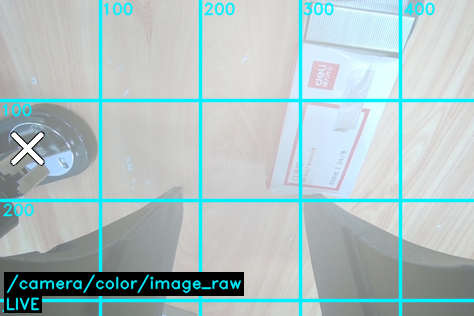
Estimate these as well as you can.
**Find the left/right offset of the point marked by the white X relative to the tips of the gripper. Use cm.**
Something like 8.8 centimetres left.

